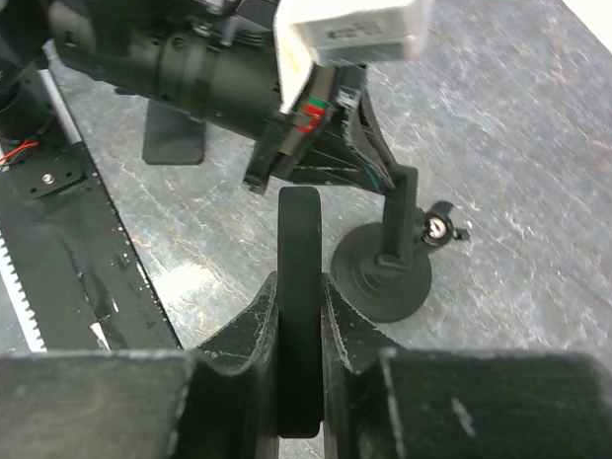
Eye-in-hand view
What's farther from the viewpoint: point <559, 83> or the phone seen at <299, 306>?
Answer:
Point <559, 83>.
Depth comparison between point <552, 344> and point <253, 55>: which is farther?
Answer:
Point <552, 344>.
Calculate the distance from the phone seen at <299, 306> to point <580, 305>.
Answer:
0.465 m.
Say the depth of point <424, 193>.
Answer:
0.466 m.
